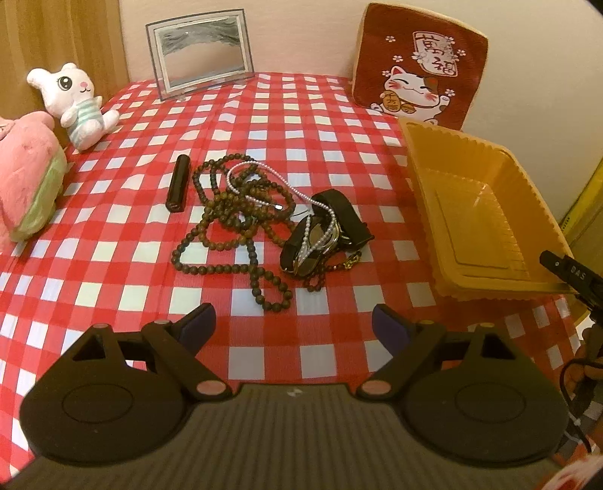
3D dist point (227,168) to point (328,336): 9.3 inches
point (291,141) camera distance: 15.6 inches
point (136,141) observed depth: 15.2 inches
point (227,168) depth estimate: 13.4 inches
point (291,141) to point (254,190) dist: 5.2 inches
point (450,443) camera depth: 1.5 inches
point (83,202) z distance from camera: 11.6 inches
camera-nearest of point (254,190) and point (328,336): Point (328,336)
